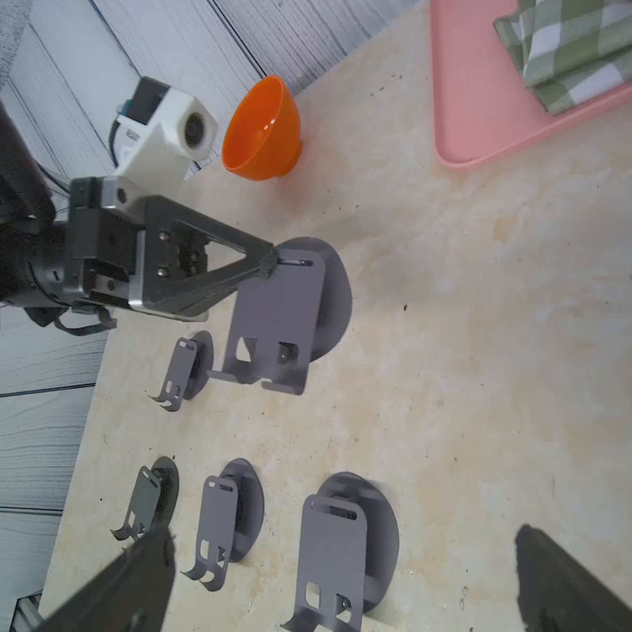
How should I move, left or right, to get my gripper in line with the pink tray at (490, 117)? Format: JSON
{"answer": "right"}
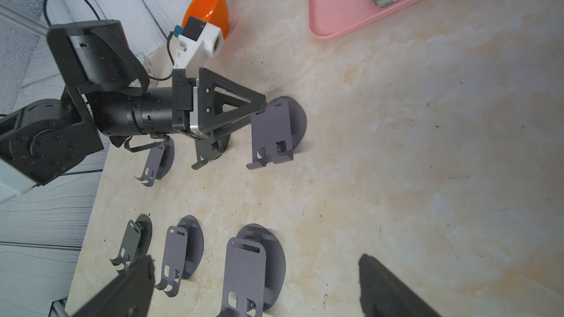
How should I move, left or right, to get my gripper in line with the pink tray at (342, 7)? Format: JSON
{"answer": "right"}
